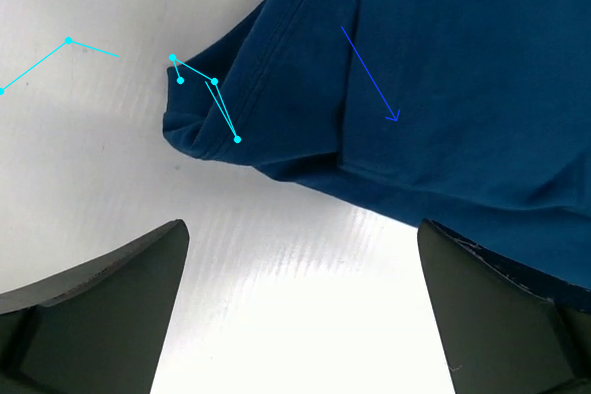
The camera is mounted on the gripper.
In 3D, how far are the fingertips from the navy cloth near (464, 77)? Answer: Roughly 10.8 cm.
